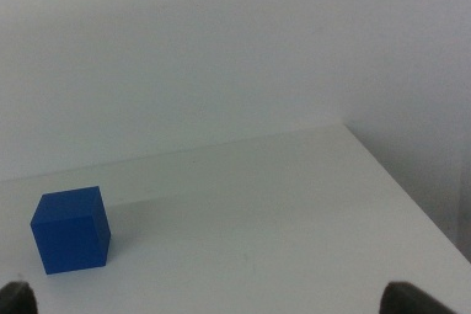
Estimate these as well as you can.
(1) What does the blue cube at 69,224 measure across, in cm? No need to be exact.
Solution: 6 cm
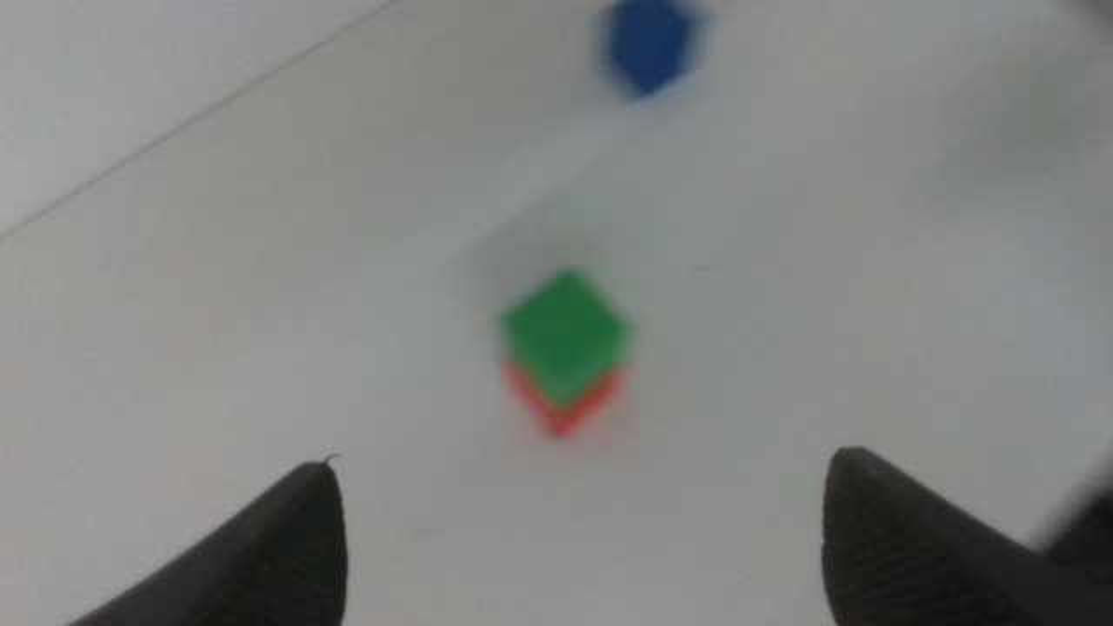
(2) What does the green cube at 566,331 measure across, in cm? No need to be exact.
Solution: 5 cm
